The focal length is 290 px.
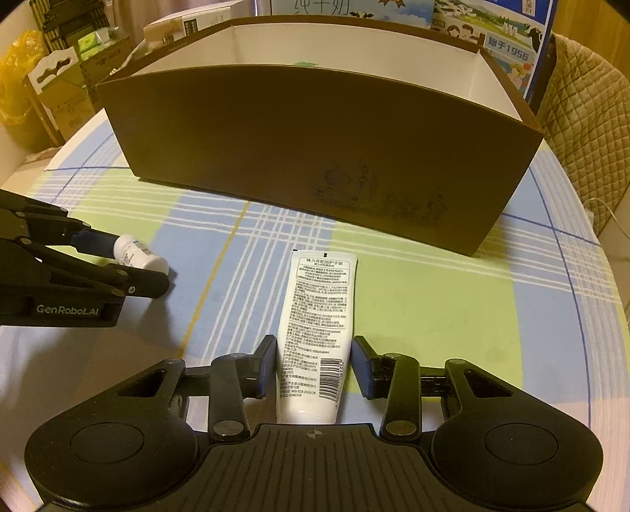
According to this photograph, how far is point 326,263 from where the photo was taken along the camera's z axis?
19.2cm

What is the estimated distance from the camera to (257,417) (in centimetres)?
13.3

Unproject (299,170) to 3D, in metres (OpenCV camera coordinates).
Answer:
(-0.011, -0.072, 0.198)

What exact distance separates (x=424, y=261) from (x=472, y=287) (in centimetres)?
4.1

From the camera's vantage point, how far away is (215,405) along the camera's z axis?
0.067 m

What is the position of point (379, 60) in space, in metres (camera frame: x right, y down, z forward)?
(0.083, -0.273, 0.301)

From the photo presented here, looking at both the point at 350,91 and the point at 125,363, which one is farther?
the point at 125,363

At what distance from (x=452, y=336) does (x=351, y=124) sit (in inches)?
5.72

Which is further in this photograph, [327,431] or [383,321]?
[383,321]

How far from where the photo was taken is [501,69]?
17.4 centimetres

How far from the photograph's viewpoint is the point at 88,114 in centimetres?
77.0

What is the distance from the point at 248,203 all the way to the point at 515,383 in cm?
24.7

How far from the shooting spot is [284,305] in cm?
16.4

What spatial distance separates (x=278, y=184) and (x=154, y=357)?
0.153 meters

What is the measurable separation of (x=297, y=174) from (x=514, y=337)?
19.5 cm

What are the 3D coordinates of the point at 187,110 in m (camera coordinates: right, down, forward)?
(-0.093, -0.119, 0.176)

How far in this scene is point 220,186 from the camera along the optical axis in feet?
0.786

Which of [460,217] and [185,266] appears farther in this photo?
[185,266]

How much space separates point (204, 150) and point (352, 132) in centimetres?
12.0

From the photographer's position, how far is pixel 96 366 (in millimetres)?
159

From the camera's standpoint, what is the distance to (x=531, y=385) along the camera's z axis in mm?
149

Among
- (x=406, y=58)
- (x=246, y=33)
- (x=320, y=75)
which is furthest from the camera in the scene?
(x=246, y=33)

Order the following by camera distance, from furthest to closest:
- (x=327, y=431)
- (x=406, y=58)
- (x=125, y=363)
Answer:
(x=406, y=58), (x=125, y=363), (x=327, y=431)
